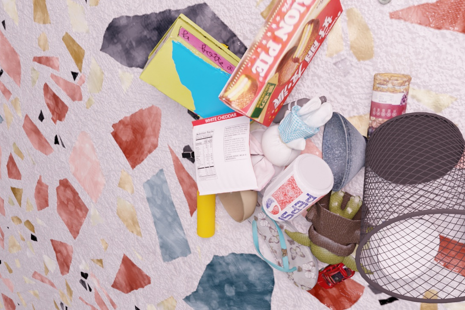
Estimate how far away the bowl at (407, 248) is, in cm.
66.7
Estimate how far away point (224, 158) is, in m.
0.704
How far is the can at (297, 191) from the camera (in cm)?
69.9
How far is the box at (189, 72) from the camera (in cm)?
73.4
